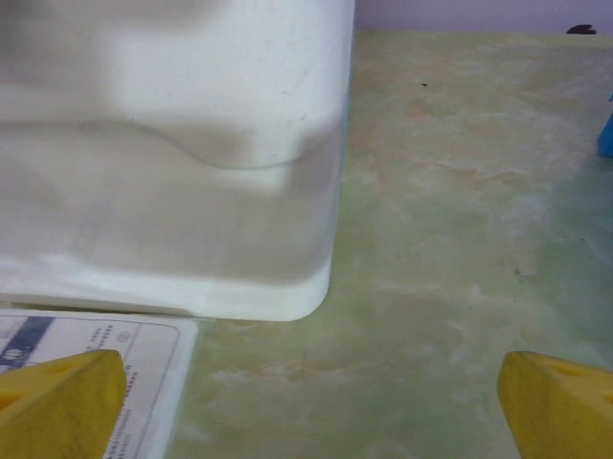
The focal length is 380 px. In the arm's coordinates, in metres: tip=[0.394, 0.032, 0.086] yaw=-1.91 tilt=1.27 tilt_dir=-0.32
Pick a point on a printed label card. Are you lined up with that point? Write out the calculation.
Printed label card: at (144, 368)
Going straight down, the gripper lands at: (323, 430)
Offset right in the picture ≈ -0.071 m
Offset up in the picture ≈ 0.018 m
Picture right, in the arm's axes = (cos(yaw), sin(yaw)) = (cos(-1.91), sin(-1.91)) = (-0.333, -0.943)
Picture up, in the arm's axes = (-sin(yaw), cos(yaw)) = (0.943, -0.333)
Move = offset right × picture right + offset up × picture up = -0.071 × (-0.333, -0.943) + 0.018 × (0.943, -0.333) = (0.041, 0.061) m
Target = tip + move = (0.394, 0.032) + (0.041, 0.061) = (0.435, 0.093) m
Distance to move = √(0.041² + 0.061²) = 0.073 m
Lined up (within 0.02 m)? 0.073 ≥ 0.02, so no
